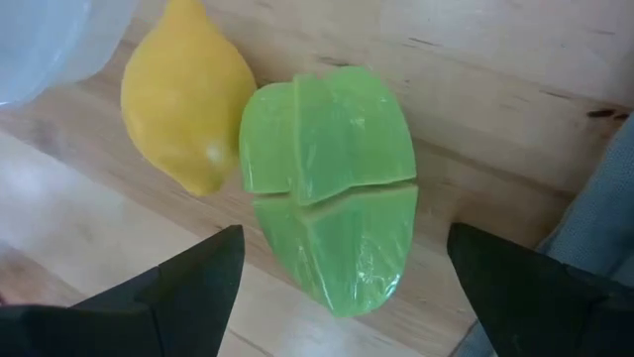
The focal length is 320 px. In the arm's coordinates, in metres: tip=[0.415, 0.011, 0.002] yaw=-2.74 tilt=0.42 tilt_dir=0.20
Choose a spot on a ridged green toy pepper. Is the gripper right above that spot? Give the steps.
Ridged green toy pepper: pixel (332, 183)
Spot straight below the gripper: (350, 234)
Offset right in the image ≈ 0.003 m
Offset up in the image ≈ 0.024 m
Image right, in the arm's axes = (cos(yaw), sin(yaw)) = (cos(-2.74), sin(-2.74)) = (-0.920, -0.391)
Image up, in the arm's axes = (-sin(yaw), cos(yaw)) = (0.391, -0.920)
Move = offset right × image right + offset up × image up = 0.003 × (-0.920, -0.391) + 0.024 × (0.391, -0.920) = (0.007, -0.023) m
Target = tip + move = (0.415, 0.011) + (0.007, -0.023) = (0.422, -0.012) m
Distance to move = √(0.007² + (-0.023)²) = 0.024 m
Lined up (within 0.02 m)? 0.024 ≥ 0.02, so no
